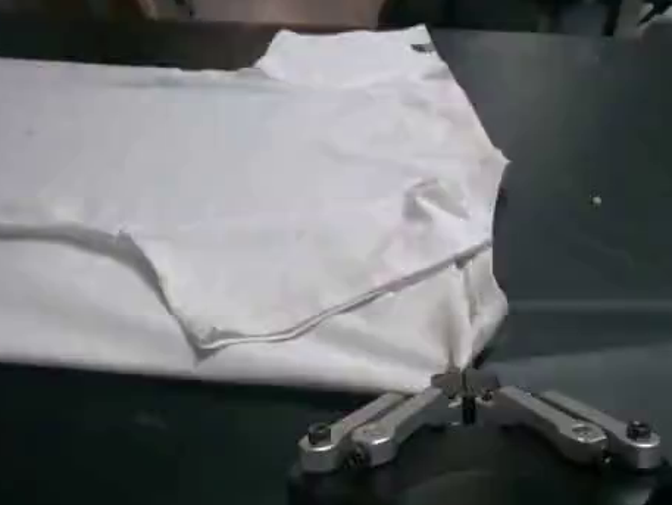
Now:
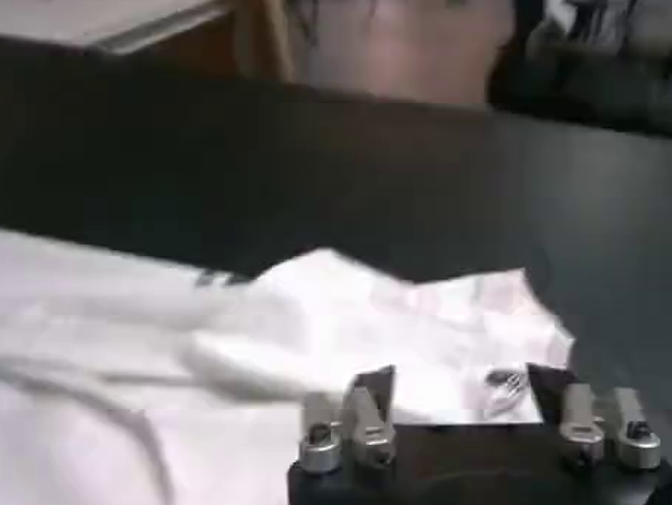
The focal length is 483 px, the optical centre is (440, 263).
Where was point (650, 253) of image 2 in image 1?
[542, 125]
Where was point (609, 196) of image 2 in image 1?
[501, 83]
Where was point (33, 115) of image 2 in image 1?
out of view
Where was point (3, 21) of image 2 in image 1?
out of view
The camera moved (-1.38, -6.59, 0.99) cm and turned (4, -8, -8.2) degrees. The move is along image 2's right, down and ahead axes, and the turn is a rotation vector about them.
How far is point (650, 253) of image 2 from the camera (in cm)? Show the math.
Match in image 1: (542, 125)
Lens distortion: small
Corrected for the turn = (542, 125) rotated by (-4, 8, 8.2) degrees = (630, 177)
Shift in y = 177 - 253 = -76 px
Pixels from centre = 177 - 263 = -86 px
Depth = (focal length × move down - pixels from centre × move ahead) / shift = (483 × (-6.59) - (-86) × 0.99) / (-76) = (-3182.97 - (-85.14)) / (-76) = -3097.83 / (-76) = 40.8 cm
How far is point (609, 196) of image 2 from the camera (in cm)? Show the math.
Match in image 1: (501, 83)
Lens distortion: small
Corrected for the turn = (501, 83) rotated by (-4, 8, 8.2) degrees = (592, 131)
Shift in y = 131 - 196 = -65 px
Pixels from centre = 131 - 263 = -132 px
Depth = (focal length × move down - pixels from centre × move ahead) / shift = (483 × (-6.59) - (-132) × 0.99) / (-65) = (-3182.97 - (-130.68)) / (-65) = -3052.29 / (-65) = 47.0 cm
